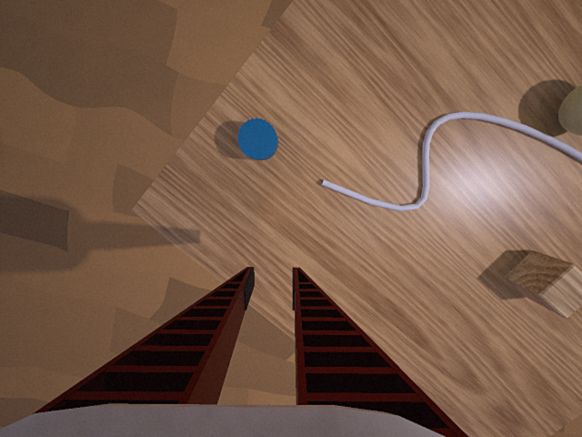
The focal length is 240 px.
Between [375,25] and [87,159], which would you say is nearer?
[375,25]

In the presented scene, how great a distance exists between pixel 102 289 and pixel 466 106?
36.6 cm

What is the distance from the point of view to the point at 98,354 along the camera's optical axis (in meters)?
0.243

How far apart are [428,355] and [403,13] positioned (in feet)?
1.010

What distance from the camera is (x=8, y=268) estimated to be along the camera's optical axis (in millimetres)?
225

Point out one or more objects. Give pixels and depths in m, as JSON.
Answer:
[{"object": "cap", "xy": [257, 139], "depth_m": 0.176}, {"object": "cube", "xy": [548, 282], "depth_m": 0.190}]

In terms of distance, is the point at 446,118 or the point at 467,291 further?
the point at 467,291

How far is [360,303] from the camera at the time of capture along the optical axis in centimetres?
23.0

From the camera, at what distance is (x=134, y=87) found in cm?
19.3

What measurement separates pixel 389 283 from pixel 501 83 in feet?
0.624

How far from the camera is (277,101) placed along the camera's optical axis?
0.194m

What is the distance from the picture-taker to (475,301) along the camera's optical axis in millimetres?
229

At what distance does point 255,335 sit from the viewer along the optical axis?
0.780 ft

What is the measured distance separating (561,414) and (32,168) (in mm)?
579

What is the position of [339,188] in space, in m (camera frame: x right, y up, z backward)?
(0.042, 0.026, -0.202)

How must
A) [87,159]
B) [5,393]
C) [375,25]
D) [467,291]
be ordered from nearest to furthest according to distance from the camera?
[375,25] → [87,159] → [467,291] → [5,393]

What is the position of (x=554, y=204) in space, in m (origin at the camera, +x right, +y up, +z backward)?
(0.234, 0.013, -0.209)

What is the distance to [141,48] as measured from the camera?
187mm
